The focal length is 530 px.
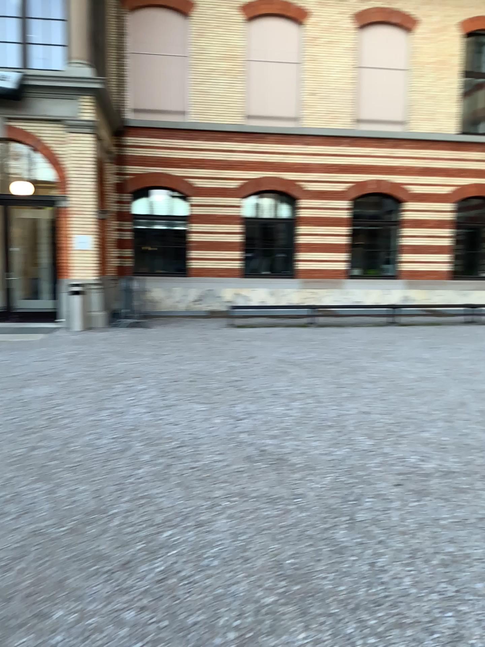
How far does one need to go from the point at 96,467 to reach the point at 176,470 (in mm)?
603

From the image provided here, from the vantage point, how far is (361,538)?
3006mm

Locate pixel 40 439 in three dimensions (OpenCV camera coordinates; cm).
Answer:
(-169, 104, 449)

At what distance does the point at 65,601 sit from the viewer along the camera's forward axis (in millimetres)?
2443

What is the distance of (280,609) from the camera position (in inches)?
94.5

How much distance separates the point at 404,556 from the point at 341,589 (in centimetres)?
48

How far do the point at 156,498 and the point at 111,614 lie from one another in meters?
1.14

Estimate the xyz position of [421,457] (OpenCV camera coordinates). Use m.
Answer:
(1.42, 1.11, 4.20)

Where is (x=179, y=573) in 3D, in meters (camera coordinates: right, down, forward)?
(-0.31, 1.28, 2.65)

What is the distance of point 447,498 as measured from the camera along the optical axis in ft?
11.6

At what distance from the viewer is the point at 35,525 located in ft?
10.3

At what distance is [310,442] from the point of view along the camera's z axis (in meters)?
4.54

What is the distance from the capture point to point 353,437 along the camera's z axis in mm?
4652

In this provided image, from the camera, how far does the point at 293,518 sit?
323 centimetres

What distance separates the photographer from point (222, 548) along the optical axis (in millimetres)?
2877
